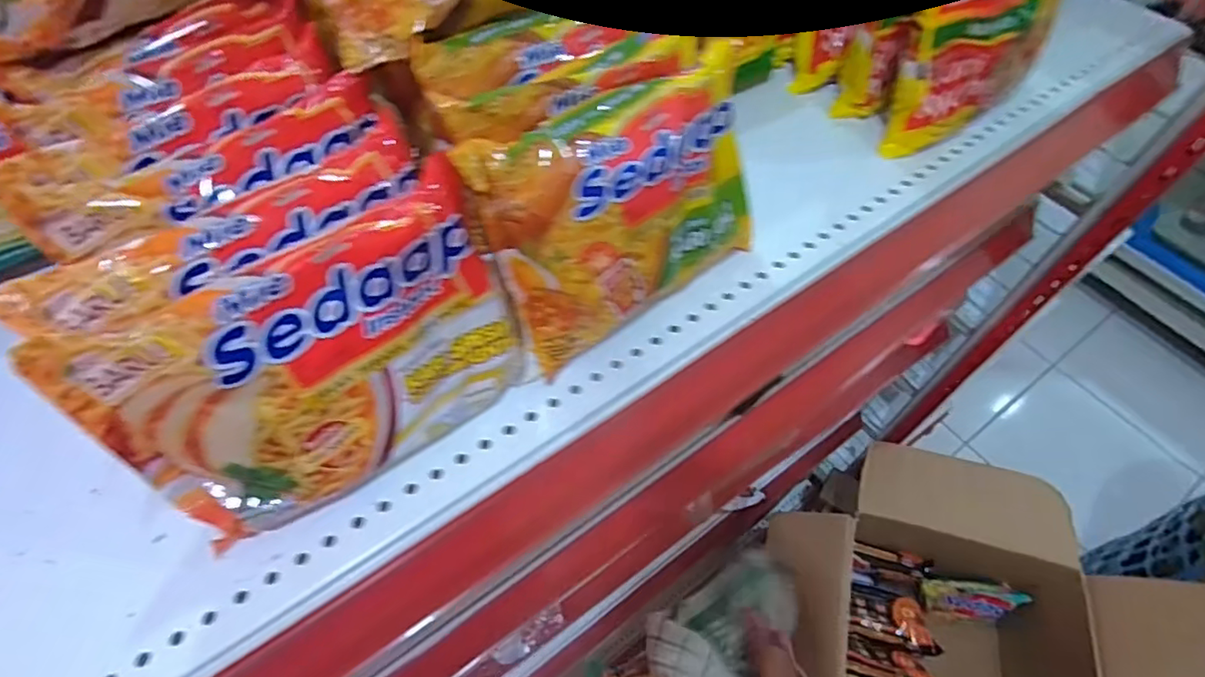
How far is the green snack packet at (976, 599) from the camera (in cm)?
85.7
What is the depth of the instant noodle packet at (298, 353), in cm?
23.0
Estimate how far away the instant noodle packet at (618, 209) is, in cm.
27.5
